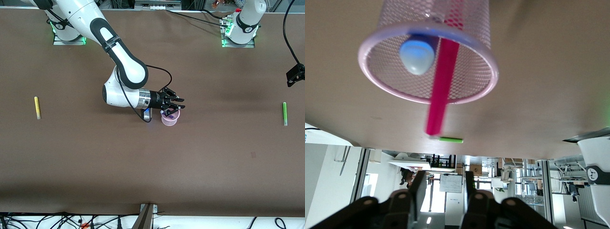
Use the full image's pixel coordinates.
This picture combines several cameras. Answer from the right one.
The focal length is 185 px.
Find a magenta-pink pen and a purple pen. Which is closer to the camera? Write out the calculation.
Magenta-pink pen: pixel (442, 85), depth ≈ 13.9 cm
Purple pen: pixel (417, 53), depth ≈ 10.4 cm
Compare the depths: 10.4 < 13.9
Closer: purple pen
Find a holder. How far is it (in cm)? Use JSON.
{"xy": [472, 71], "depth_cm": 14.1}
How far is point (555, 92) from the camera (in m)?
0.336
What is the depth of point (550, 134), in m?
0.608
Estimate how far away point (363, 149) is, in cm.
112.1
